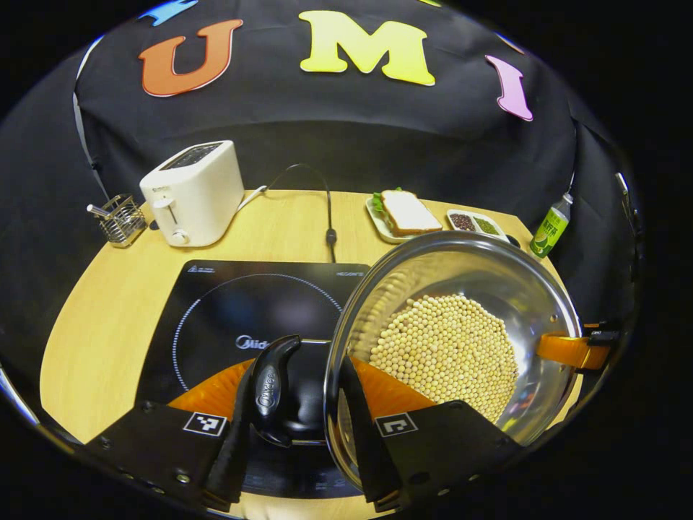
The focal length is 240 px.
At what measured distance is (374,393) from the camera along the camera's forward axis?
93 millimetres

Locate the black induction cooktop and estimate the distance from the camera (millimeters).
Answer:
[238, 303], 230 millimeters

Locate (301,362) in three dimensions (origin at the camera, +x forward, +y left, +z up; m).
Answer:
(0.189, 0.038, -0.106)

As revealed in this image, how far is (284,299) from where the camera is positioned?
246 millimetres

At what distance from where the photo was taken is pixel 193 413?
0.055 metres

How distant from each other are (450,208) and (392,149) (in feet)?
0.726

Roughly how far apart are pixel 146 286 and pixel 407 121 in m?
0.676

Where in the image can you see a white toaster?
(194, 191)

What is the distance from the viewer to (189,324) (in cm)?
19.8

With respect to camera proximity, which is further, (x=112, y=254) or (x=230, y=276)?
(x=112, y=254)

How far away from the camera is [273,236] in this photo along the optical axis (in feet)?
1.285

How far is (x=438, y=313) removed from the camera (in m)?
0.219

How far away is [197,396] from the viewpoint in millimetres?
74

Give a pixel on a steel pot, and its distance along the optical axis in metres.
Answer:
(484, 274), 0.222 metres

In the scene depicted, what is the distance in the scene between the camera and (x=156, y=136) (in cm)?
35.6

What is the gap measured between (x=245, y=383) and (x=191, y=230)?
0.311 metres

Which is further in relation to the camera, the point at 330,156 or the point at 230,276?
the point at 330,156

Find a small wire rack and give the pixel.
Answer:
(118, 219)

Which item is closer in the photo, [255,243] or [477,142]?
[255,243]

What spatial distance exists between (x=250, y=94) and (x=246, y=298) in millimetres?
501

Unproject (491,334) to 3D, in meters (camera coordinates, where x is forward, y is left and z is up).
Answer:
(0.206, -0.163, -0.089)
